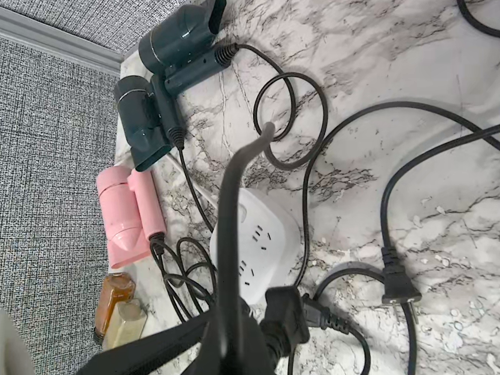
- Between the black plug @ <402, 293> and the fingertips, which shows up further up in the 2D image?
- In the 2D image, the black plug @ <402, 293> appears further up.
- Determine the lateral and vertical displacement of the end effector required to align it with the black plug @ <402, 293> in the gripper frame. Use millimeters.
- To line the gripper up with the black plug @ <402, 293> in its own frame, it should move 126 millimeters right and 109 millimeters down.
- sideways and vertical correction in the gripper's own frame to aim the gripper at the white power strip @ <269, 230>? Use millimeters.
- The alignment correction needed for the white power strip @ <269, 230> in the gripper frame is 31 millimeters right and 124 millimeters down.
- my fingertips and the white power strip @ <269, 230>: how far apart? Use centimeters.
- I'd put it at 24.1 centimeters.
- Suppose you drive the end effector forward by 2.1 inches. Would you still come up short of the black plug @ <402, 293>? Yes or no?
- yes
